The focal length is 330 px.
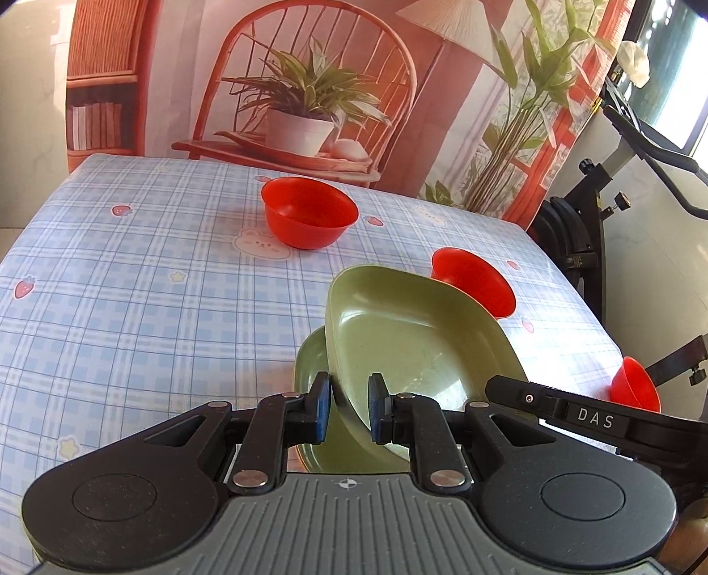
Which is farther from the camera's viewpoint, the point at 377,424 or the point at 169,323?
the point at 169,323

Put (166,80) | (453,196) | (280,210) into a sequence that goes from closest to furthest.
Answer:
(280,210), (166,80), (453,196)

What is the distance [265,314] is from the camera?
30.4cm

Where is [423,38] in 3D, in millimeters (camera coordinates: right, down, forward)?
(142, -504, 526)

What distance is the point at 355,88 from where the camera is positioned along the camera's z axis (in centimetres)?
59.2

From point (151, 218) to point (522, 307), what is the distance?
53.4cm

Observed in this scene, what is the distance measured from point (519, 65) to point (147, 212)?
0.809 meters

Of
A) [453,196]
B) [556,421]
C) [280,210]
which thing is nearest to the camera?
[556,421]

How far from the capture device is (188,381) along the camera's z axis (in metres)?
0.228

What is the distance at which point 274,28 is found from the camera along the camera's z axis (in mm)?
465

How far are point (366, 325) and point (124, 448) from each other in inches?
6.19

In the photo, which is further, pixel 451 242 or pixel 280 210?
pixel 451 242

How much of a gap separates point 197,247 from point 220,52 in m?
0.429

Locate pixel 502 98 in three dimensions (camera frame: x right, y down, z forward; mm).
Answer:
(355, -454, 647)

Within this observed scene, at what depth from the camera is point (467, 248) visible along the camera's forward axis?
21.48 inches

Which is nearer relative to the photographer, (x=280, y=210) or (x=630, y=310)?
(x=280, y=210)

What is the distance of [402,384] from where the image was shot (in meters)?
0.182

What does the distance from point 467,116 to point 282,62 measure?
16.81 inches

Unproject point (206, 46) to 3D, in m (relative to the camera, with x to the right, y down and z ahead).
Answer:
(-0.270, -0.453, 0.456)

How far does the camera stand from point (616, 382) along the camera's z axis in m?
0.375

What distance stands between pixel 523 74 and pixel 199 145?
75.7 centimetres

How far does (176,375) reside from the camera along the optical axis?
0.228 m

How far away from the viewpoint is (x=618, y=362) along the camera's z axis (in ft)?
1.543
